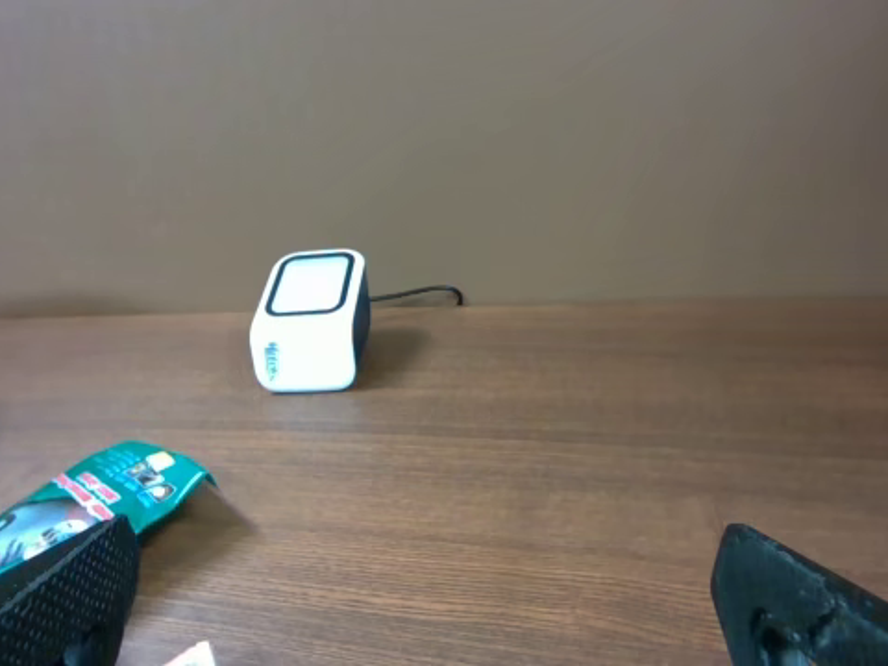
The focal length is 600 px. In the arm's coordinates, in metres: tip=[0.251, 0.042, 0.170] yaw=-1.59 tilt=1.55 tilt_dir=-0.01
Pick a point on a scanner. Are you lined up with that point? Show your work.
Scanner: at (311, 322)
Going straight down, the gripper lands: below the picture
Error right in the picture: about -0.113 m
Error up in the picture: about 0.380 m
Picture right, in the arm's axes = (cos(yaw), sin(yaw)) = (cos(-1.59), sin(-1.59)) = (-0.019, -1.000)
Picture up, in the arm's axes = (-sin(yaw), cos(yaw)) = (1.000, -0.019)
Move = error right * picture right + error up * picture up = -0.113 * (-0.019, -1.000) + 0.380 * (1.000, -0.019) = (0.382, 0.106) m
Target = tip + move = (0.251, 0.042) + (0.382, 0.106) = (0.633, 0.148) m
Distance to move = sqrt(0.382^2 + 0.106^2) = 0.396 m
Lined up (within 0.02 m)? 0.396 >= 0.02, so no
